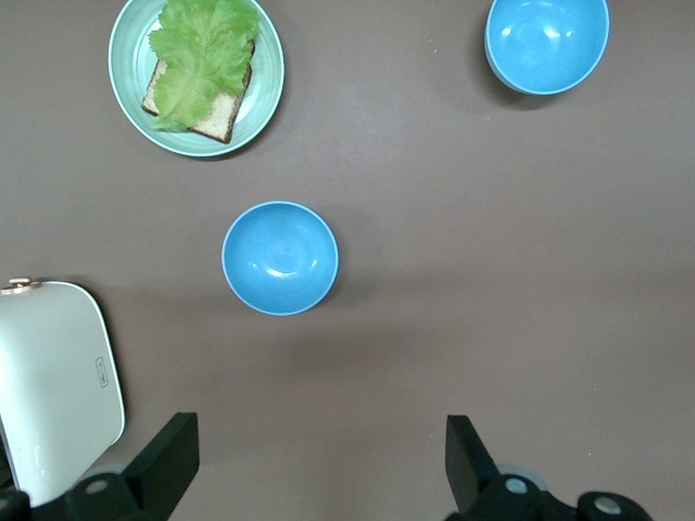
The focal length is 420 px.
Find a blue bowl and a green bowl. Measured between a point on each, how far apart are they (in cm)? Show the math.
Blue bowl: pixel (278, 246), depth ≈ 52.2 cm
Green bowl: pixel (131, 56), depth ≈ 48.7 cm
Offset in the image plane ≈ 27.6 cm
Depth offset = 52.2 - 48.7 = 3.5 cm
Distance = √(offset in the image plane² + depth offset²) = √(27.6² + 3.5²) = 27.8 cm
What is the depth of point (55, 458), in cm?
42.7
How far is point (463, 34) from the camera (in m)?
0.499
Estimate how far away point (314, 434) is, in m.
0.579
